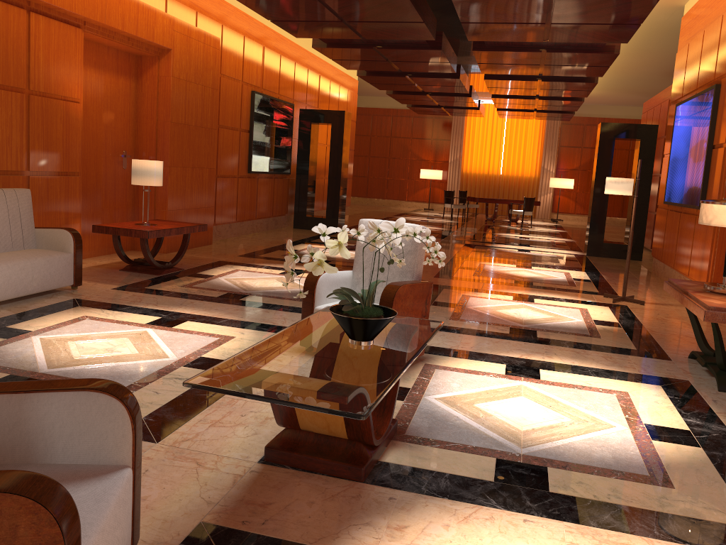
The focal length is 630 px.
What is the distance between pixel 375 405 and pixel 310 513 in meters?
0.54

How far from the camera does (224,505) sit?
7.99 ft

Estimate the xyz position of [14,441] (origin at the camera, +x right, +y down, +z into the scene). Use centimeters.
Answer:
(-107, 59, 192)

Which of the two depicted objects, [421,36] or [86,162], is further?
[421,36]

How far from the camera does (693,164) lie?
25.9ft

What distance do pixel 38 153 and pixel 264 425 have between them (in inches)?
183

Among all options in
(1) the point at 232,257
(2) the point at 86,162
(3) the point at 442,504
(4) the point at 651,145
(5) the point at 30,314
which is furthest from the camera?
(4) the point at 651,145

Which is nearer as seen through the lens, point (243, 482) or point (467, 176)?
point (243, 482)

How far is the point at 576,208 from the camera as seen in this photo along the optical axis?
22.9 m

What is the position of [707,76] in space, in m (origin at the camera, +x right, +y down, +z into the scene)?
(4.31, -2.14, 7.86)

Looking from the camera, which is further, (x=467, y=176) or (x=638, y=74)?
(x=467, y=176)

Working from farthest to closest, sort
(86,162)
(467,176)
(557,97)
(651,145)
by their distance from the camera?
(467,176), (557,97), (651,145), (86,162)

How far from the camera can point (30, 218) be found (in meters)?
5.93

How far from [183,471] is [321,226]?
4.19 ft

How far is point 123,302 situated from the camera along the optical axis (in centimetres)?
564

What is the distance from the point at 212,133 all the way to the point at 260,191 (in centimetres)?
246

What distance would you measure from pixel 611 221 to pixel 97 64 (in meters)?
19.3

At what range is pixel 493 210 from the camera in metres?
23.6

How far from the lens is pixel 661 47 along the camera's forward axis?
12710 mm

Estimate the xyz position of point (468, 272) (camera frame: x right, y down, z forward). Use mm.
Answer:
(1485, 349, 8862)

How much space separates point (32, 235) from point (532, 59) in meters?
7.78

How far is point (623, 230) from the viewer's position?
65.1 ft

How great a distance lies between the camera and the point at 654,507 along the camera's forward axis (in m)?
2.64
